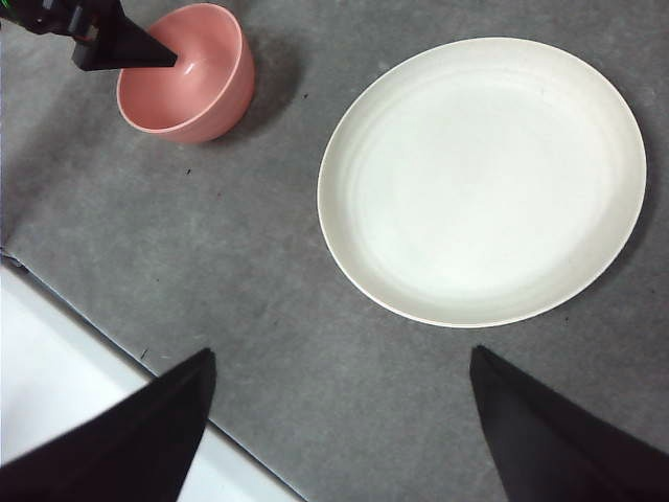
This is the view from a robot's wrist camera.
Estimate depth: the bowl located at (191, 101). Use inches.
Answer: 17.1in
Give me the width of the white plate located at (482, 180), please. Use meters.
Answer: 0.201m
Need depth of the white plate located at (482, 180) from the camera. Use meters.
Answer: 0.320m
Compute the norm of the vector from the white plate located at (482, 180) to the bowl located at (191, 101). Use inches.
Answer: 10.8in
